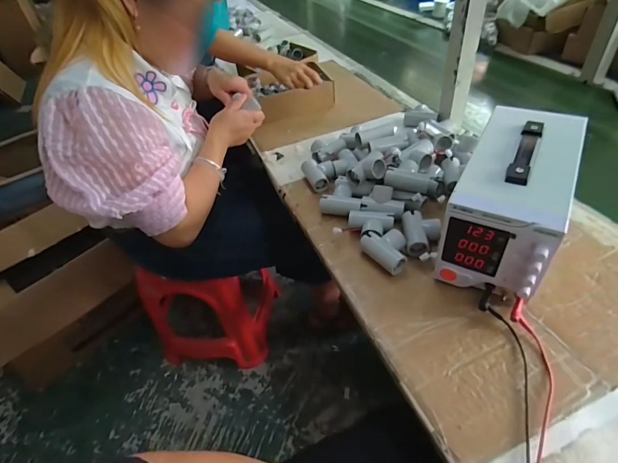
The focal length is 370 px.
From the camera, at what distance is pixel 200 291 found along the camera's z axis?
108.5 centimetres

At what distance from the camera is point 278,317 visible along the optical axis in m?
1.36

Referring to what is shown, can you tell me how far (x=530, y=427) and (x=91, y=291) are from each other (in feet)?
3.84

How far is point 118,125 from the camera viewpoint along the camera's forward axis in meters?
0.58

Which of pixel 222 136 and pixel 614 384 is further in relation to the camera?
pixel 222 136

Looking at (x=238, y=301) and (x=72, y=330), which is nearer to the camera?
(x=238, y=301)

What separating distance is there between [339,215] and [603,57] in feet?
2.73

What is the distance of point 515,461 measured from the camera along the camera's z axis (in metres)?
0.38

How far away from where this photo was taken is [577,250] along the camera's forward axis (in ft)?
1.86

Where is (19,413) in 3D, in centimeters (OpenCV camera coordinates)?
(-98.5, 61.9, 126.4)

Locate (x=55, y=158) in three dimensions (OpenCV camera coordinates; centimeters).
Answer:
(-39.9, -11.5, 58.5)

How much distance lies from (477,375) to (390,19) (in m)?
2.03

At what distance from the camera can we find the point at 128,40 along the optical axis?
0.63 m

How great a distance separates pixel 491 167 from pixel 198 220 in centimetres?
53.0

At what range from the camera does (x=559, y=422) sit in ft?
1.30

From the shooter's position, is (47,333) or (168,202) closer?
(168,202)

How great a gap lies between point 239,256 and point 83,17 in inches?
24.64

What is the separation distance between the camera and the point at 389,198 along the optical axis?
2.116ft

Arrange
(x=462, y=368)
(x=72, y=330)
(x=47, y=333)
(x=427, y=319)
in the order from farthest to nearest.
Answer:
(x=72, y=330) > (x=47, y=333) > (x=427, y=319) > (x=462, y=368)

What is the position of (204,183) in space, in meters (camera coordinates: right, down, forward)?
(-0.210, -0.097, 0.747)

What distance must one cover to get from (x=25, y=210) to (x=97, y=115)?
1.22 metres

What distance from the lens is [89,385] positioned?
1285 millimetres

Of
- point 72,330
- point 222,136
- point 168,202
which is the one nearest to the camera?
point 168,202
